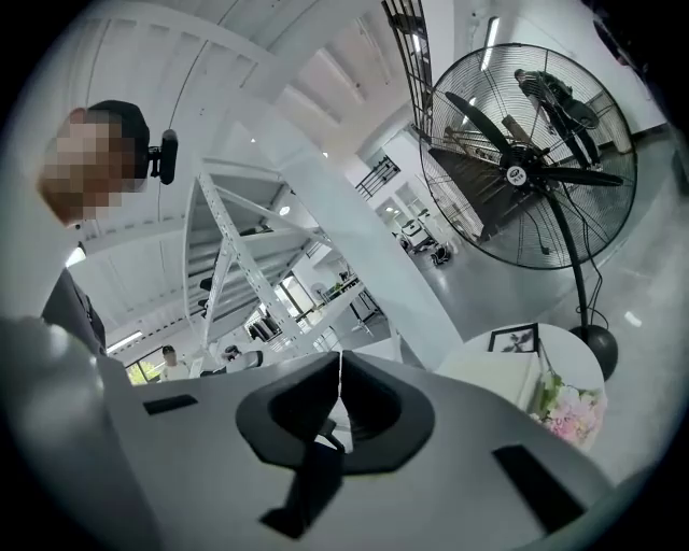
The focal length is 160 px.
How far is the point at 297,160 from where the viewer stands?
778 mm

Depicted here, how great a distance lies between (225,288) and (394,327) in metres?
0.96

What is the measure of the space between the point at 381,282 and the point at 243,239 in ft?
2.03

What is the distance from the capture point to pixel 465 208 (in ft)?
6.41

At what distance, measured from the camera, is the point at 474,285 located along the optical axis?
171.5 centimetres

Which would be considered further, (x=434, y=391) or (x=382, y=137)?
(x=382, y=137)

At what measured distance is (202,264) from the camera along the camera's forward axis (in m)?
1.03

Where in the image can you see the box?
(496, 379)

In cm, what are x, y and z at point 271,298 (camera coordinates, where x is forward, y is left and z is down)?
(46.0, 22.0, 7.9)

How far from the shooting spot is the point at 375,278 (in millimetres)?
771

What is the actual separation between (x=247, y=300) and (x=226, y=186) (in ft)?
3.07

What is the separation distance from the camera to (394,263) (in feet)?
2.37

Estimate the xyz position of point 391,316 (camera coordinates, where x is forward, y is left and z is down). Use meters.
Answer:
(0.787, -0.234, 0.226)

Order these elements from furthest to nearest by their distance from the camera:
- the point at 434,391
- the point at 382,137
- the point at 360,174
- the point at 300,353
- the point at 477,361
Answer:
the point at 360,174 → the point at 382,137 → the point at 300,353 → the point at 477,361 → the point at 434,391

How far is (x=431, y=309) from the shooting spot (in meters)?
0.72

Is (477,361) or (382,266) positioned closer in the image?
(477,361)

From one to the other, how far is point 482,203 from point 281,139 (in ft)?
8.89

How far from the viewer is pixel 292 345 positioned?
0.46 meters
